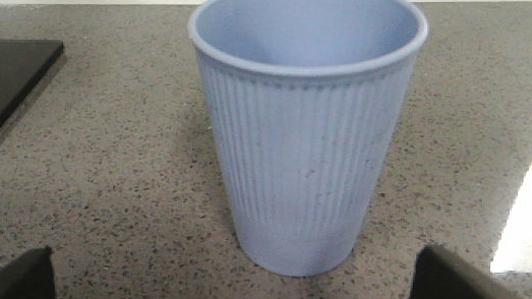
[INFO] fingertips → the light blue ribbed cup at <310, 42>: 12 cm
